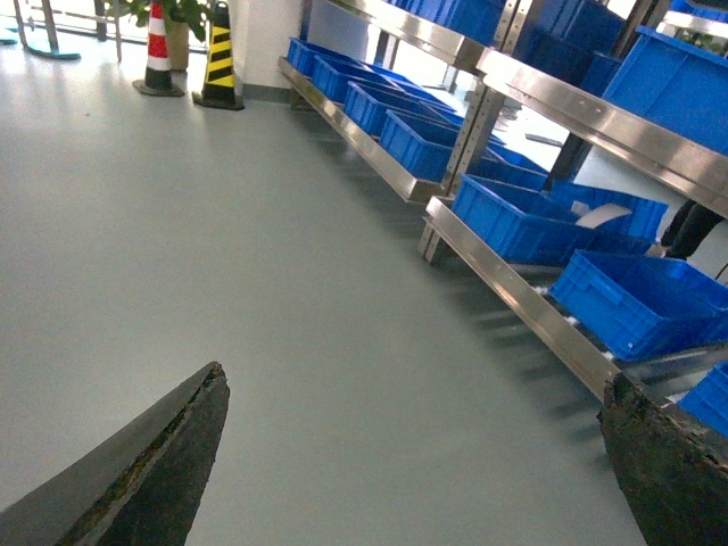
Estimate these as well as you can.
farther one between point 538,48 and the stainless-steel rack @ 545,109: point 538,48
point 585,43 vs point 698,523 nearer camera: point 698,523
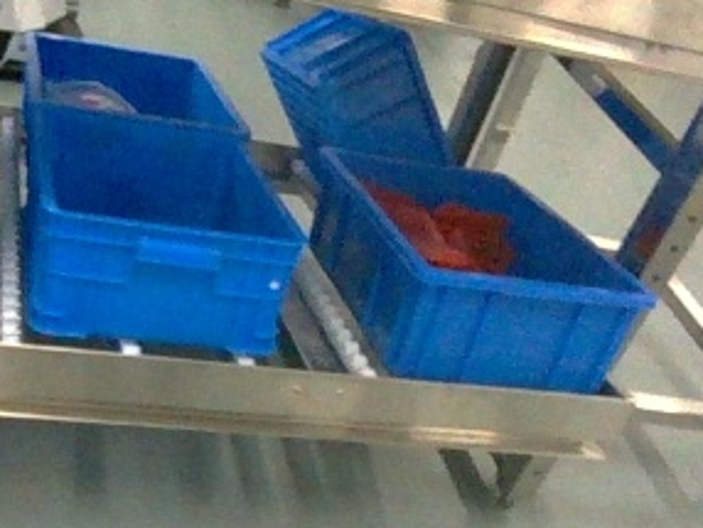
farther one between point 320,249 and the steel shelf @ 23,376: point 320,249
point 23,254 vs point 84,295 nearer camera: point 84,295
